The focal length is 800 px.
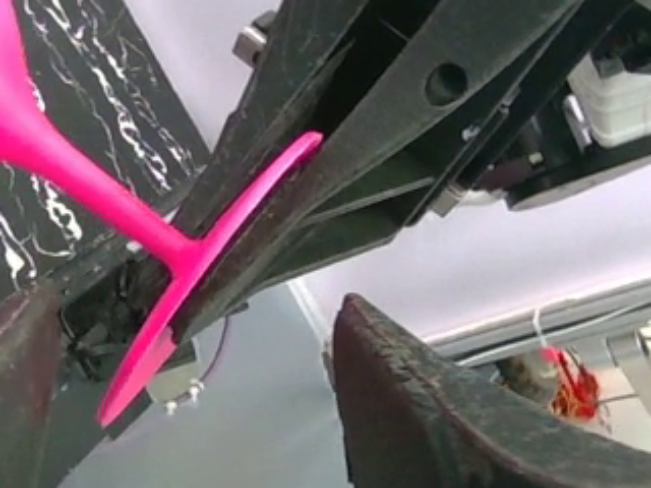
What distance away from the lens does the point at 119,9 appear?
2.823 ft

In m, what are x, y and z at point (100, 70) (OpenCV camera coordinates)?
(-0.231, -0.180, 0.795)

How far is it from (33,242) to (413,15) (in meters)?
0.520

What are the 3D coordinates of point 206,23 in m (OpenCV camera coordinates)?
(-0.135, -0.252, 0.891)

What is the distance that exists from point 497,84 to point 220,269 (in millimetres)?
74

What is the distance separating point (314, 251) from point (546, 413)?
0.120 m

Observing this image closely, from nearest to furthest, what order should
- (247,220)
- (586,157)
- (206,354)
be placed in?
(247,220), (586,157), (206,354)

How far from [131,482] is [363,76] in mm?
529

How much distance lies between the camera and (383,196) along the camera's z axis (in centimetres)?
19.7

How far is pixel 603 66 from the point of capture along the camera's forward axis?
0.996ft

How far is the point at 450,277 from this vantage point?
929mm

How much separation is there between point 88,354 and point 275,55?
1.690 feet

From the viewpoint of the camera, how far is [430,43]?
16.9 centimetres

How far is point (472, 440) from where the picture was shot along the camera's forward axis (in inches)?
3.20

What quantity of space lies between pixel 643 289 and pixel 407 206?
69.3 cm

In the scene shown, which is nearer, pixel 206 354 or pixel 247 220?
pixel 247 220

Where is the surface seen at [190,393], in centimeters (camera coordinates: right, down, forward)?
(-12.6, 13.8, 73.8)

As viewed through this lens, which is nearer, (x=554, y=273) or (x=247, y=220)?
(x=247, y=220)

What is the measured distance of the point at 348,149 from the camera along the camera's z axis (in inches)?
6.79

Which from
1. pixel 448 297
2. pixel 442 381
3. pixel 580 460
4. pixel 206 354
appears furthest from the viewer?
pixel 448 297

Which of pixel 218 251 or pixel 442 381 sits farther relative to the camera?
pixel 218 251

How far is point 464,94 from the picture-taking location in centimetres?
16.9

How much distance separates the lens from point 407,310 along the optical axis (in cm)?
96.1
